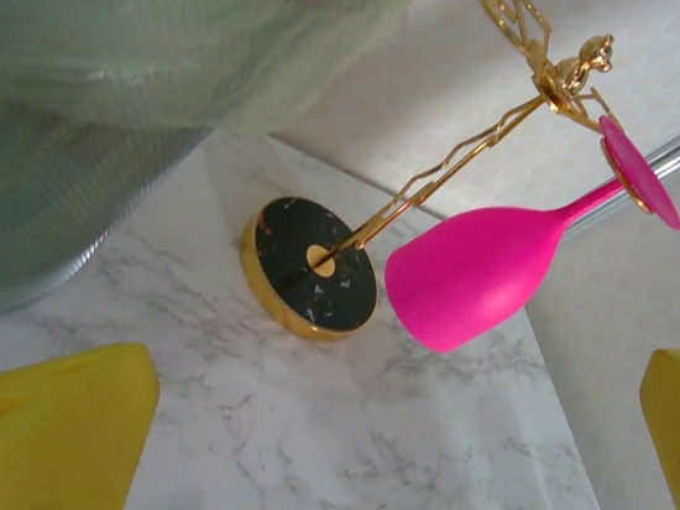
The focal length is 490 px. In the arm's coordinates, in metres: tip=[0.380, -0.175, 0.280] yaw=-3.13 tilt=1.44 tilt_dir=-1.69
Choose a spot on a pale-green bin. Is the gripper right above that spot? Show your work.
Pale-green bin: at (186, 25)
Spot straight below the gripper: below the image
Error right in the image ~ -0.069 m
Error up in the image ~ 0.071 m
Image right, in the arm's axes = (cos(yaw), sin(yaw)) = (cos(-3.13), sin(-3.13)) = (-1.000, -0.012)
Image up, in the arm's axes = (-sin(yaw), cos(yaw)) = (0.012, -1.000)
Move = error right * image right + error up * image up = -0.069 * (-1.000, -0.012) + 0.071 * (0.012, -1.000) = (0.070, -0.070) m
New position = tip + move = (0.380, -0.175) + (0.070, -0.070) = (0.450, -0.245) m
Length of the move = sqrt(0.070**2 + (-0.070)**2) = 0.099 m
Lined up (within 0.02 m)? 0.099 >= 0.02, so no
